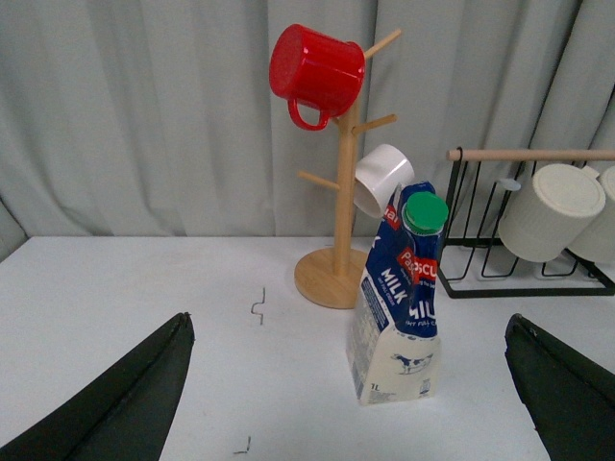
### The cap @ (426,210): how wide (centimeters)?
about 3.1 cm

